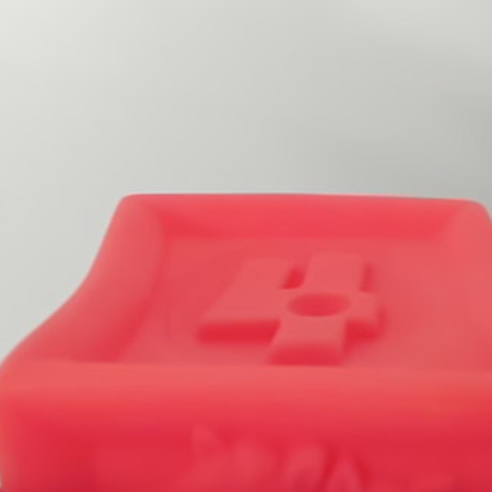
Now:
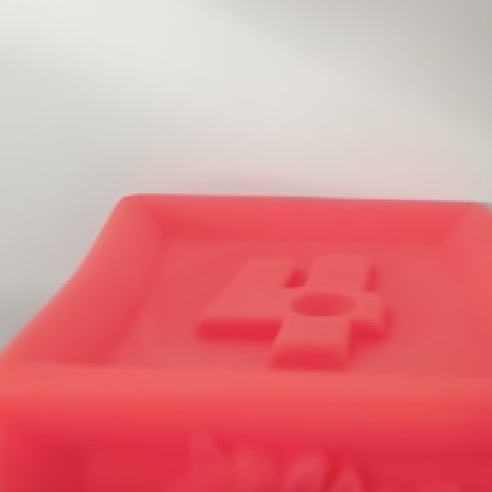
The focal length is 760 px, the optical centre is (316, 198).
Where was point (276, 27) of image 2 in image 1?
[330, 2]
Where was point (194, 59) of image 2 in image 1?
[295, 15]
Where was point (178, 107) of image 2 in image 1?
[287, 36]
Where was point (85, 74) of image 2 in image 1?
[248, 22]
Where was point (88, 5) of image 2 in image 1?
out of view
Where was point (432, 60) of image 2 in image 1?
[396, 16]
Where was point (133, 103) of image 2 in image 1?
[268, 34]
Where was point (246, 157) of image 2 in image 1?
[316, 59]
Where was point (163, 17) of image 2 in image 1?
out of view
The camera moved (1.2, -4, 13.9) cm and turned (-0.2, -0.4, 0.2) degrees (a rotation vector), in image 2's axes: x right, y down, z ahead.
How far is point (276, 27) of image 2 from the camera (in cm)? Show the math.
Same point in image 1: (330, 2)
Lens distortion: small
With the camera's turn undone = (330, 2) rotated by (0.2, 0.4, -0.2) degrees = (335, -1)
Shift in x = 335 - 276 = 59 px
Pixels from centre = 335 - 316 = 19 px
Depth = (focal length * move right - pixels from centre * move ahead) / shift = (760 * 1.2 - 19 * 13.9) / 59 = (912 - 264.1) / 59 = 647.9 / 59 = 11.0 cm
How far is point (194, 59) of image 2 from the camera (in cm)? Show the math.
Same point in image 1: (295, 15)
Lens distortion: small
With the camera's turn undone = (295, 15) rotated by (0.2, 0.4, -0.2) degrees = (300, 12)
Shift in x = 300 - 194 = 106 px
Pixels from centre = 300 - 316 = -16 px
Depth = (focal length * move right - pixels from centre * move ahead) / shift = (760 * 1.2 - (-16) * 13.9) / 106 = (912 - (-222.4)) / 106 = 1134.4 / 106 = 10.7 cm
